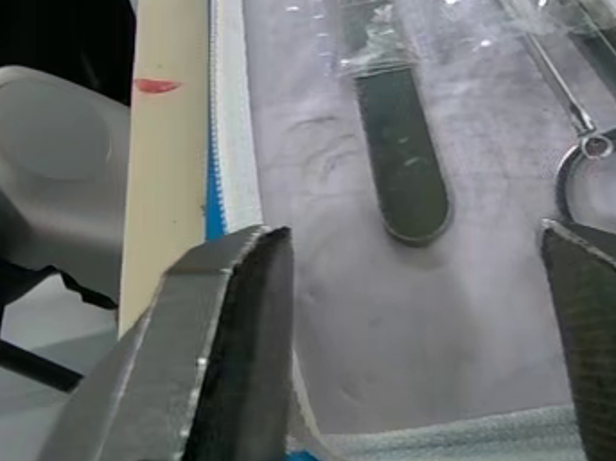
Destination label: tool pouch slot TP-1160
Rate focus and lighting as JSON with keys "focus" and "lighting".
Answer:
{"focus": "somewhat soft", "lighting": "indoor, fairly even"}
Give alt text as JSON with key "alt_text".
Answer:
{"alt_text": "Close-up view between two dark gripper jaws over a pale surface with metal tools, some partly covered in clear plastic."}
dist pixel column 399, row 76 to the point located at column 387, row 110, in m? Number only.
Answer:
0.009
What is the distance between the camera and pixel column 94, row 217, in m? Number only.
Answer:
0.317
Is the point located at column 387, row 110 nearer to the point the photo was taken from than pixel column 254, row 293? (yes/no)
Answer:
No.
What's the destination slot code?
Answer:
The destination slot code is TP-1160.
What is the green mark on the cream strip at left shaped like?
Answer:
The mark on the cream strip is red, not green, and is a short smear.
